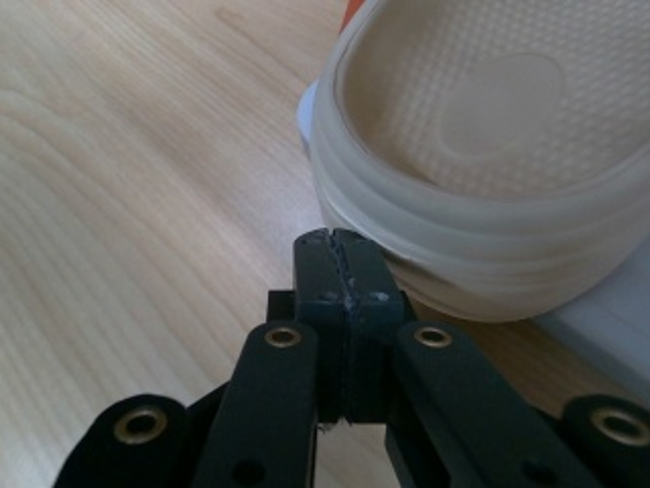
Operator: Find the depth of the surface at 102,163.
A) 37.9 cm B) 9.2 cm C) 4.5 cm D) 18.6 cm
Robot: D) 18.6 cm
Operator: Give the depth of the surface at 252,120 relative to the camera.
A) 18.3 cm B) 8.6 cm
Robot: A) 18.3 cm
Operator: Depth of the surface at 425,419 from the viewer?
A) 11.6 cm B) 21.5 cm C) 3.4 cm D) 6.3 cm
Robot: D) 6.3 cm
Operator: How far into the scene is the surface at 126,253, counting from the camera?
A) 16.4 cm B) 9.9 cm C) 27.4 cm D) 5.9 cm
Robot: A) 16.4 cm
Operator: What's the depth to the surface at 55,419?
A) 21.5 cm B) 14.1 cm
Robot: B) 14.1 cm
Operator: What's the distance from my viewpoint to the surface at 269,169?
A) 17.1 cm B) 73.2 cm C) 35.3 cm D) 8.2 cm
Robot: A) 17.1 cm
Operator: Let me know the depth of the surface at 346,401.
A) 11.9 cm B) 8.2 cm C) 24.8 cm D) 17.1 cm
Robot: B) 8.2 cm
